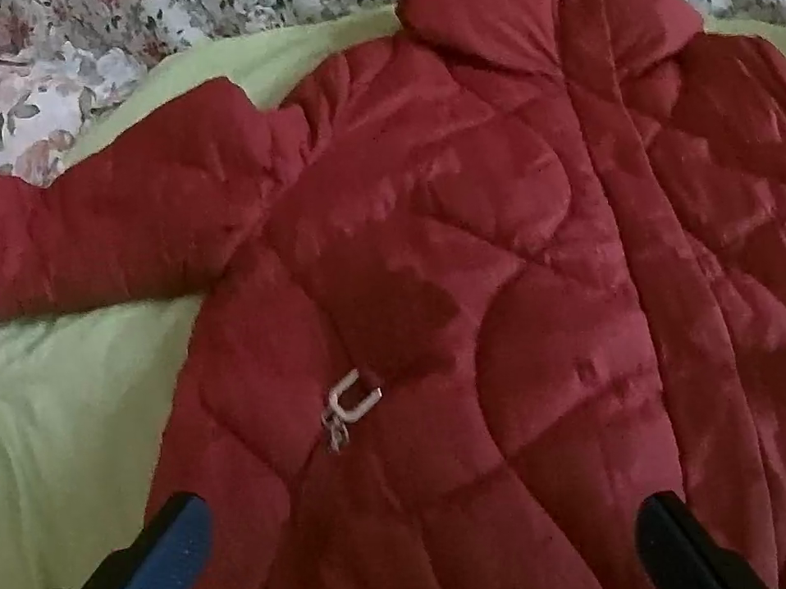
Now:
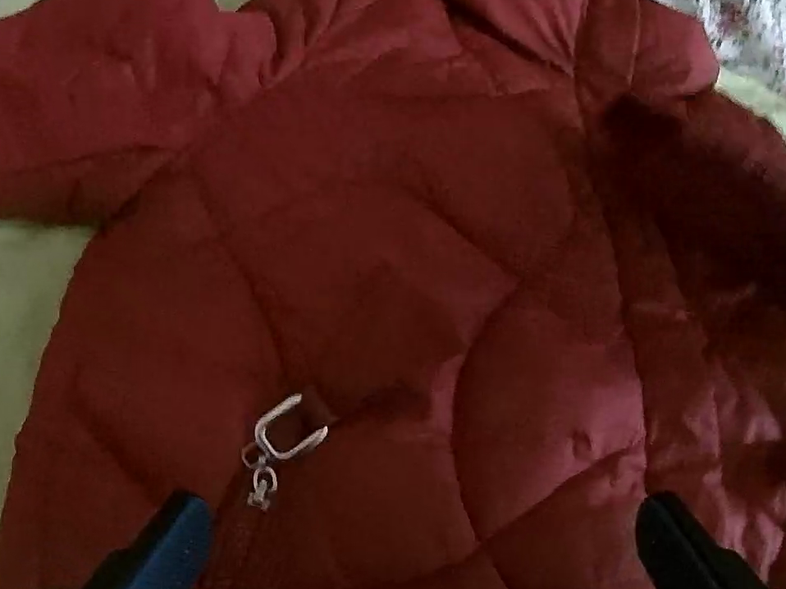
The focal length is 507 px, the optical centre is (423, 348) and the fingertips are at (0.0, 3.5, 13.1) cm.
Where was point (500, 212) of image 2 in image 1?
[504, 208]
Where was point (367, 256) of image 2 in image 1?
[397, 266]
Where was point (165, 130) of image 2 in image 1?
[240, 211]
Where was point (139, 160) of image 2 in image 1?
[226, 237]
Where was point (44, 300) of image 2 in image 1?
[175, 347]
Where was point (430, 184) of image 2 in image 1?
[441, 201]
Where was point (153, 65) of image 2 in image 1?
[220, 165]
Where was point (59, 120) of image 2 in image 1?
[158, 220]
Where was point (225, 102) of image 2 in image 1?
[280, 181]
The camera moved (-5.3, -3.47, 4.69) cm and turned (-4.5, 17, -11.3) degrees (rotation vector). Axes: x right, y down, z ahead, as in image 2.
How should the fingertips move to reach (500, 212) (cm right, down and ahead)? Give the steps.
Match in image 1: (504, 208)
Lens distortion: small
With the camera's turn undone = (504, 208) rotated by (4.5, -17, 11.3) degrees = (384, 170)
Shift in x = 384 - 500 = -116 px
Pixels from centre = 384 - 423 = -39 px
Depth = (focal length * move right - pixels from centre * move ahead) / shift = (507 * (-5.3) - (-39) * 4.69) / (-116) = (-2687.1 - (-182.91)) / (-116) = -2504.19 / (-116) = 21.6 cm
Right of the camera ≈ 3.4 cm
Down from the camera ≈ -6.0 cm
From the fingertips = (right, down, depth) - fingertips = (3.4, -6.0, 21.6) - (0.0, 3.5, 13.1) = (3.4, -9.5, 8.5) cm
Would the fingertips close on that exact spot? no
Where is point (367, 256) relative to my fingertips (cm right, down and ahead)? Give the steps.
Match in image 1: (397, 266)
Lens distortion: small
With the camera's turn undone = (397, 266) rotated by (4.5, -17, 11.3) degrees = (261, 199)
Shift in x = 261 - 367 = -106 px
Pixels from centre = 261 - 423 = -162 px
Depth = (focal length * move right - pixels from centre * move ahead) / shift = (507 * (-5.3) - (-162) * 4.69) / (-106) = (-2687.1 - (-759.78)) / (-106) = -1927.32 / (-106) = 18.2 cm
Right of the camera = (x - centre x) * depth / focal length = (367 - 423) * 18.2 / 507 = -2.0 cm
Down from the camera = (y - centre y) * depth / focal length = (256 - 348) * 18.2 / 507 = -3.3 cm
From the fingertips = (right, down, depth) - fingertips = (-2.0, -3.3, 18.2) - (0.0, 3.5, 13.1) = (-2.0, -6.8, 5.1) cm
Would the fingertips close on that exact spot? no
